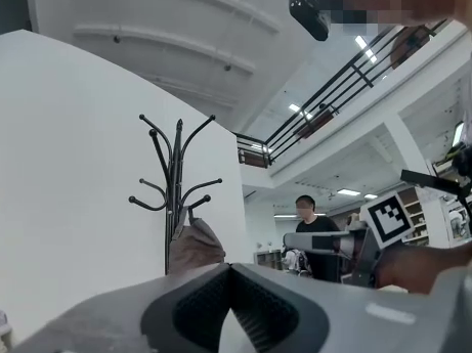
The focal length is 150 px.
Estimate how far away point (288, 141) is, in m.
3.174
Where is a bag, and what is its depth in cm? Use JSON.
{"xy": [197, 247], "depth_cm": 36.2}
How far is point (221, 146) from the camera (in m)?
1.039
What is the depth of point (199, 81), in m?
4.121
